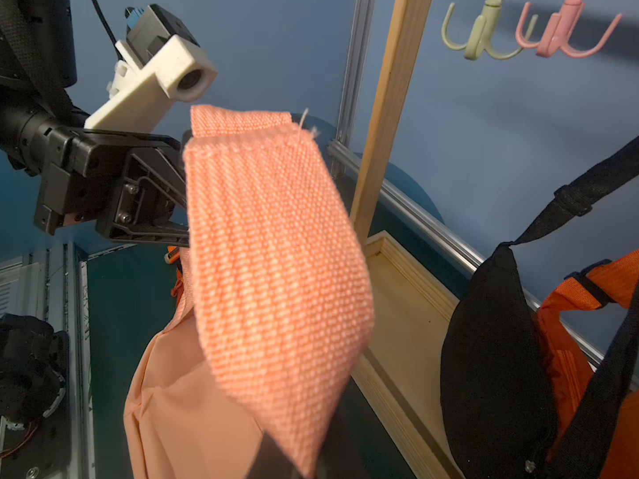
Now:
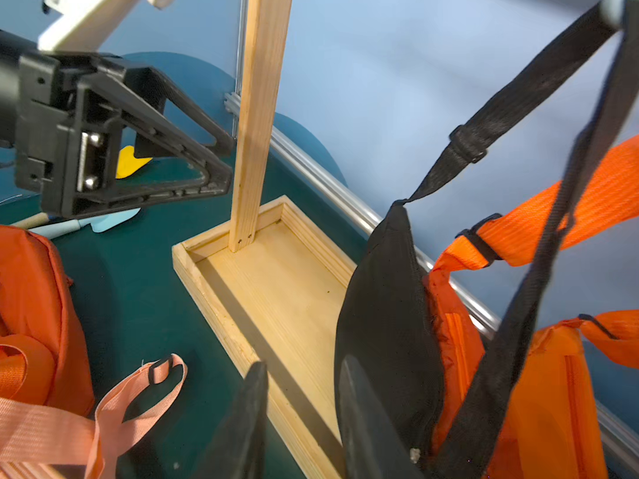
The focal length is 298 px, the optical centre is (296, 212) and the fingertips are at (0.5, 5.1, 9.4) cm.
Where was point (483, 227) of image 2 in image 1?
[592, 270]
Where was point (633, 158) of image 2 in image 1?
out of view
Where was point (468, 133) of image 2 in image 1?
[572, 192]
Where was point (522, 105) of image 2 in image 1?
[622, 174]
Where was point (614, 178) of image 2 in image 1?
out of view
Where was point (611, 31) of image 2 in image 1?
out of view
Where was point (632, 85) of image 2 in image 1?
out of view
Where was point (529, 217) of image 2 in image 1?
[635, 265]
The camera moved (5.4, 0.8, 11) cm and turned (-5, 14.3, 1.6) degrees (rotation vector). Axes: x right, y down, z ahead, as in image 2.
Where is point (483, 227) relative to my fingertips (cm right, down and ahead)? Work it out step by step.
In image 1: (592, 270)
Lens distortion: small, but non-square pixels can throw off triangulation
Depth ≈ 27.9 cm
Right of the camera = (x − centre x) × depth / focal length = (483 − 296) × 27.9 / 298 = 17.5 cm
Down from the camera = (y − centre y) × depth / focal length = (227 − 212) × 27.9 / 298 = 1.4 cm
From the fingertips = (right, down, depth) − fingertips = (17.5, 1.4, 27.9) − (0.5, 5.1, 9.4) = (17.0, -3.7, 18.5) cm
Would closing now pinch that exact spot? no
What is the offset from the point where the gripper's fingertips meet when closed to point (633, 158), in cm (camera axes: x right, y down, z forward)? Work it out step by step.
In image 1: out of view, so can't triangulate
Depth ≈ 16.8 cm
Right of the camera ≈ 19.1 cm
Down from the camera ≈ -2.8 cm
From the fingertips = (right, down, depth) − fingertips = (19.1, -2.8, 16.8) − (0.5, 5.1, 9.4) = (18.6, -7.9, 7.4) cm
Would closing now pinch that exact spot? no
